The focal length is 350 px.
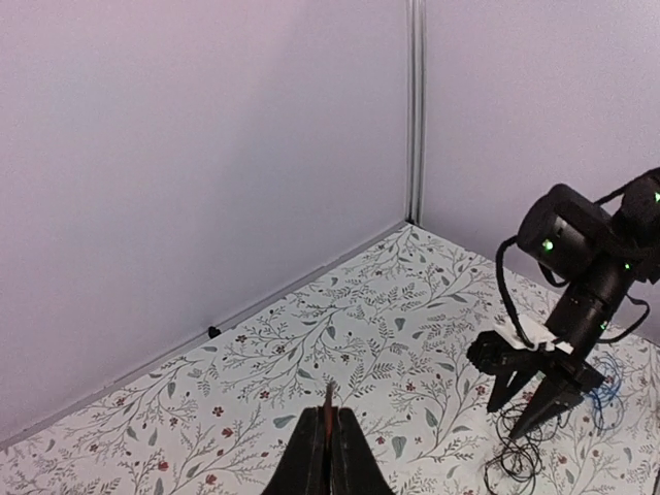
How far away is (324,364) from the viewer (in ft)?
1.72

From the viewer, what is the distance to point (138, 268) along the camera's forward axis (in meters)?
0.48

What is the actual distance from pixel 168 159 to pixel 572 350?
0.53 m

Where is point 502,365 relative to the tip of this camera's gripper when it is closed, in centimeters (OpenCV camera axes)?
(13.4, 4.2, 14.1)

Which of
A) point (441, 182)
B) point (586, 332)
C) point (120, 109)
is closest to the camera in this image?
point (586, 332)

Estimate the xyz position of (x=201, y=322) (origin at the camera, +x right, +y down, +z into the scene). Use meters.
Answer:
(-0.227, 0.144, 0.600)

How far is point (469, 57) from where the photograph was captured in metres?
0.60

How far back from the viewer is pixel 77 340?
1.454 ft

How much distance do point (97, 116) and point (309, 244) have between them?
1.515 feet

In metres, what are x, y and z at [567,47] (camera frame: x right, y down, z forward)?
(0.416, -0.337, 0.445)

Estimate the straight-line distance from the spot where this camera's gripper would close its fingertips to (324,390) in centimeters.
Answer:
42.0

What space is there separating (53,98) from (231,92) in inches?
10.07

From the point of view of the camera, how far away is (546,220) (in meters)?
0.26

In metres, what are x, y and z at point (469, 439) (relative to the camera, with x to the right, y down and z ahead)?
(0.189, 0.261, 0.390)

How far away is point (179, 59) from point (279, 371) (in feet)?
1.57

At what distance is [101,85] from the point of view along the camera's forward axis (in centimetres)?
34.9

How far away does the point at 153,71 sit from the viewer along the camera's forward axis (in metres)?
0.39

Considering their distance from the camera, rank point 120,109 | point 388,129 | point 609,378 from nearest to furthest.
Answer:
point 120,109
point 609,378
point 388,129

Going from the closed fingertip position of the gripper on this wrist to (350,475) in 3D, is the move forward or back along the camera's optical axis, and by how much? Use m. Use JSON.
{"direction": "back", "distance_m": 0.034}

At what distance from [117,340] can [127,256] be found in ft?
0.50

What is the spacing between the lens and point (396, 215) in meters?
0.87

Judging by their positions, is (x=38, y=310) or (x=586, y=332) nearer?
(x=586, y=332)

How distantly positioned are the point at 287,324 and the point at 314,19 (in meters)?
0.53

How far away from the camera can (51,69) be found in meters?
0.30

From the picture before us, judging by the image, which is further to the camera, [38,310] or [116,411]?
[116,411]

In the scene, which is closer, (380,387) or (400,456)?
(400,456)

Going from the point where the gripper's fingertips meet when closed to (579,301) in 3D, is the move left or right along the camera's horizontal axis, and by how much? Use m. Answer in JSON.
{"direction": "right", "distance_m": 0.228}
